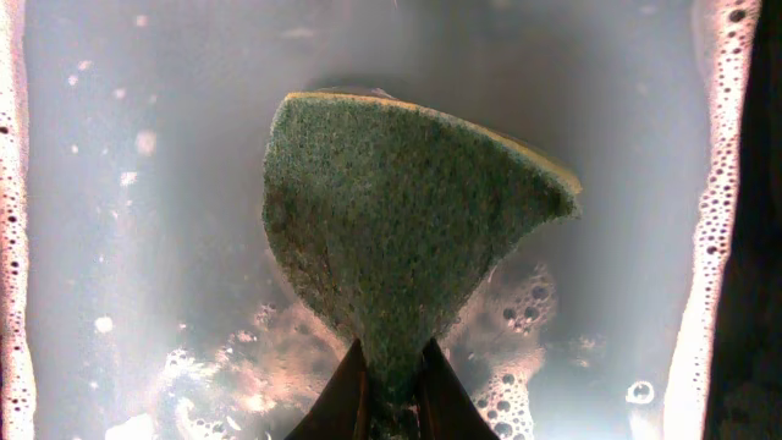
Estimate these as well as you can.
Q1. The sponge located at (391, 232): how wide?
A: 0.234 meters B: 0.061 meters C: 0.119 meters
A1. B

Q2. For this image, determine the depth of the sponge located at (391, 232).
A: 0.031 meters B: 0.083 meters C: 0.050 meters
A2. B

